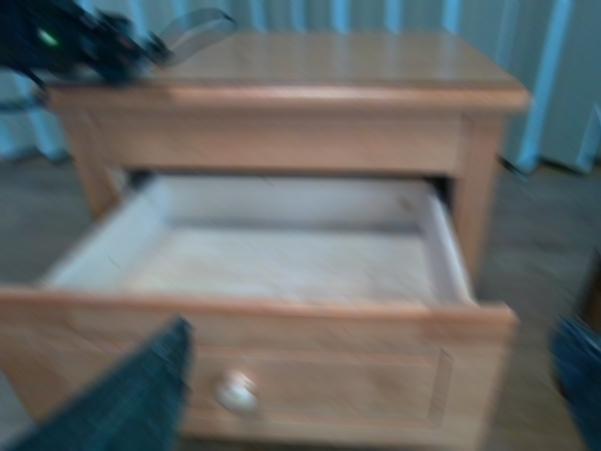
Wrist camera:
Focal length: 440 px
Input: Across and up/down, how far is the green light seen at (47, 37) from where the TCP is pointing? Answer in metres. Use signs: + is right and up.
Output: [-0.243, +0.025]
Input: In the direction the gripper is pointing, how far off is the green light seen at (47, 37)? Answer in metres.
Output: 0.319
